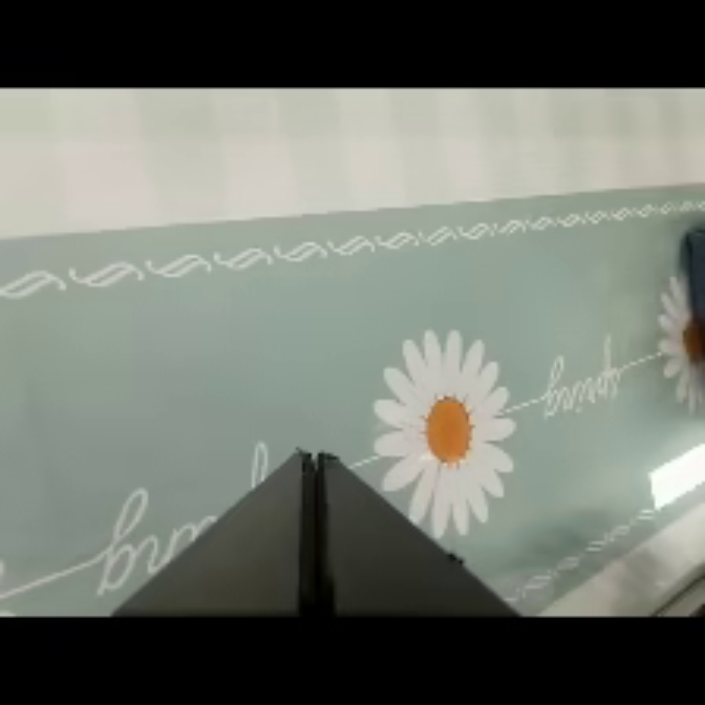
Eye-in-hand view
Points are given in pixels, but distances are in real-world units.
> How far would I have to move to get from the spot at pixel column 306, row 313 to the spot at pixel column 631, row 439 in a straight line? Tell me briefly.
Approximately 11.8 inches.
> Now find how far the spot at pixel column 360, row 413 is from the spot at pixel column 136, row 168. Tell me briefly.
Looks like 6.5 inches.
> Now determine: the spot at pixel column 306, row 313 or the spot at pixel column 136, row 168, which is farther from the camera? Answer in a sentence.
The spot at pixel column 306, row 313 is the more distant one.
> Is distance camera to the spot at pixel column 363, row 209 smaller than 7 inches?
No
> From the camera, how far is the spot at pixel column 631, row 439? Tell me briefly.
Maybe 21.8 inches.
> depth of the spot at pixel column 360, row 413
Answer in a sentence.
It's 15.7 inches away.
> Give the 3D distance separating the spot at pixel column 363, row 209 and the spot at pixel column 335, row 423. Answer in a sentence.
My estimate is 4.6 inches.
